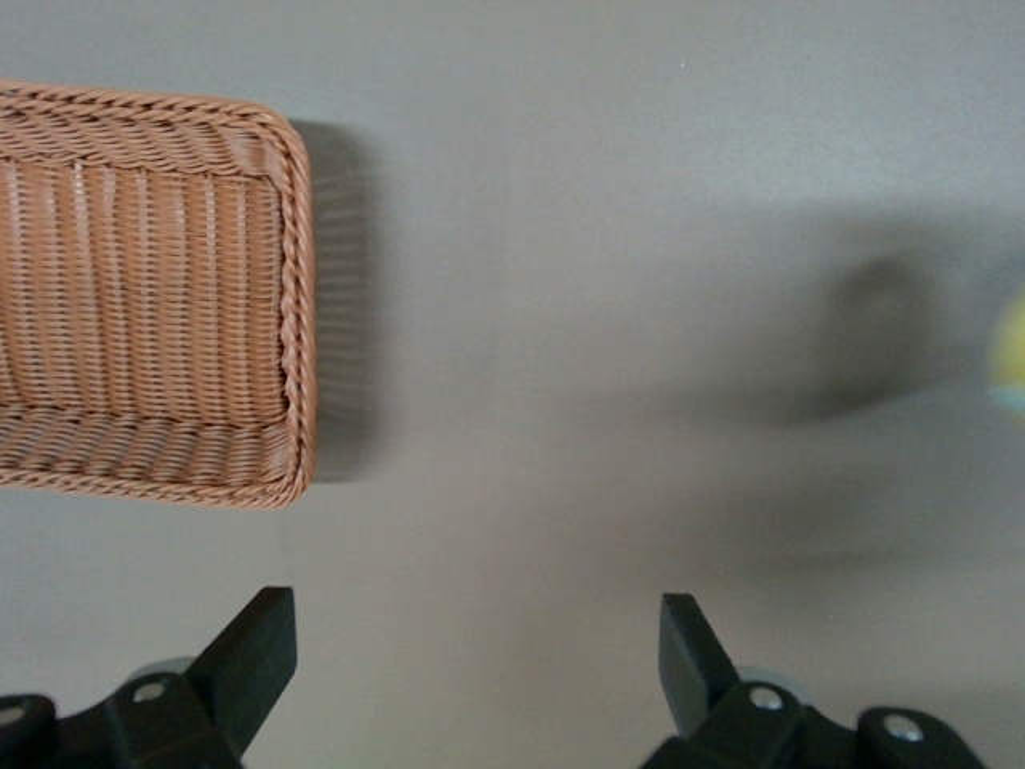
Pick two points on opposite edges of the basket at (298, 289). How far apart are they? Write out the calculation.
Physical span ≈ 24.4 cm
Edge pixels: (157, 95), (157, 499)
Span in pixels = 499 - 95 = 404 px
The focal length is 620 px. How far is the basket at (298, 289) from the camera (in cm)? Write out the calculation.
Depth = focal length × physical span / span in pixels = 620 × 24.4 / 404 = 37.4 cm
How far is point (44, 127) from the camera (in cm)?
36.5
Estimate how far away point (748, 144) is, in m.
0.397
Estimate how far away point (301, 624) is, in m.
0.489
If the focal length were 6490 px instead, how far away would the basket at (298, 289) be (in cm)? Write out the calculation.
Depth = focal length × physical span / span in pixels = 6490 × 24.4 / 404 = 392.0 cm
